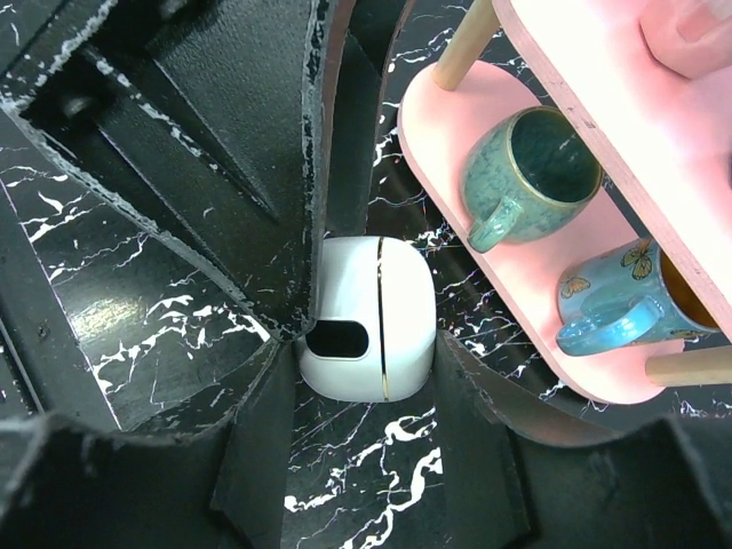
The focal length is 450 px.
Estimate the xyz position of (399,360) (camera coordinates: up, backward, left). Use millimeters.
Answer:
(-24, -131, -9)

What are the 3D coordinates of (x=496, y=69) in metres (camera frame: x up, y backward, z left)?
(0.227, -0.480, -0.136)

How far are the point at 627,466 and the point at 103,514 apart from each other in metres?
0.049

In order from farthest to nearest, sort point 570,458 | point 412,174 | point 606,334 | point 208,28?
1. point 412,174
2. point 606,334
3. point 208,28
4. point 570,458

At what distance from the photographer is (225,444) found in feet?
0.223

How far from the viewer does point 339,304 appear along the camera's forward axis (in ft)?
0.415

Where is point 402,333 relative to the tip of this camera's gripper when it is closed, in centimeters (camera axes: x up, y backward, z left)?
(0.4, 2.2, -1.1)

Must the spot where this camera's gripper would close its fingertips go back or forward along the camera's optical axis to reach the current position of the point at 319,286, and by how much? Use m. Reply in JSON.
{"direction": "back", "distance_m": 0.021}

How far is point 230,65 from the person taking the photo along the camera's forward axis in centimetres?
8.8

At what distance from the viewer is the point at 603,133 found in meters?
0.264

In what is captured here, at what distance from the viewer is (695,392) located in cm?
48.0

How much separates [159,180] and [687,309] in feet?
1.151

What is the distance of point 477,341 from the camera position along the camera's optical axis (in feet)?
1.380

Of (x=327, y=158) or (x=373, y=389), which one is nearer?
(x=327, y=158)

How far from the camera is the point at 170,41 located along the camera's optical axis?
8.7 centimetres

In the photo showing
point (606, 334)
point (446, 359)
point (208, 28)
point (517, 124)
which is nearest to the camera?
point (208, 28)

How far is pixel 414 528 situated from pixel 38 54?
1.257 ft

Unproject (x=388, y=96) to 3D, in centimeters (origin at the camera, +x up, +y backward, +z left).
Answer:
(19.1, -46.7, -1.9)

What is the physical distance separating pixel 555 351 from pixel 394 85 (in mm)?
315

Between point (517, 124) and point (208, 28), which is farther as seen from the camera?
point (517, 124)

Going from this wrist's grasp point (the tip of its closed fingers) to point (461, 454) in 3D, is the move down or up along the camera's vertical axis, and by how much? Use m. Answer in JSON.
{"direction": "down", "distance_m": 0.017}

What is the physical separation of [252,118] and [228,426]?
0.060m

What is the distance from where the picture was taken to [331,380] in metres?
0.138

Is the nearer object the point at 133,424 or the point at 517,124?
the point at 133,424

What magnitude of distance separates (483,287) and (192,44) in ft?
1.259

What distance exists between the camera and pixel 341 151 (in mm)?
174

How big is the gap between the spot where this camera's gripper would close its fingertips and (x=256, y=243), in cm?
5.7
